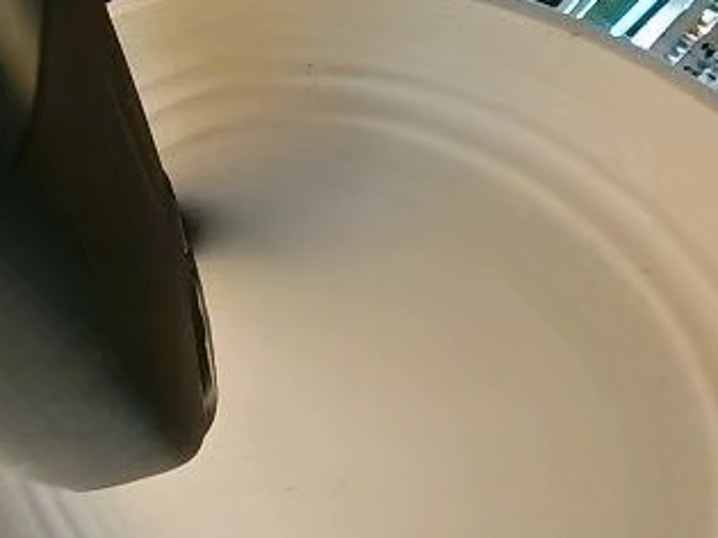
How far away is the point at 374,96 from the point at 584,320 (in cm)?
4.4

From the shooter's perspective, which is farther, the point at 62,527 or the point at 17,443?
the point at 62,527

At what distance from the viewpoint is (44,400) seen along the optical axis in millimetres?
72

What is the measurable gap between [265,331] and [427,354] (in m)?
0.03

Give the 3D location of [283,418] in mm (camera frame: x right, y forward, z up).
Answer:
(-14, 128, -26)

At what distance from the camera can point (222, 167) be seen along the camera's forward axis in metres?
0.11

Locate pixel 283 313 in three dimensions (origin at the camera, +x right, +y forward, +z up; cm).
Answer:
(-1.3, 11.9, -0.7)

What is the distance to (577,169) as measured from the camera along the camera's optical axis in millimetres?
95

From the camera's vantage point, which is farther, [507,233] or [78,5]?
[507,233]

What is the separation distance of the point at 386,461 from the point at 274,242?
0.04m

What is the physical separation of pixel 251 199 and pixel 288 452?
4.9 centimetres

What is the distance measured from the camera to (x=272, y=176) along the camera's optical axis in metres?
0.11

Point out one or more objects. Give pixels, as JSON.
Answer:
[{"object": "cream plate", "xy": [468, 377]}]

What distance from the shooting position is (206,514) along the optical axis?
14.3cm

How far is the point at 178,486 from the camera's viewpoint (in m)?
0.14

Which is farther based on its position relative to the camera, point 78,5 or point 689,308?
point 689,308

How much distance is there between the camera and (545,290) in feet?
0.36

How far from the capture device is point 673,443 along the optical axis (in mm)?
107
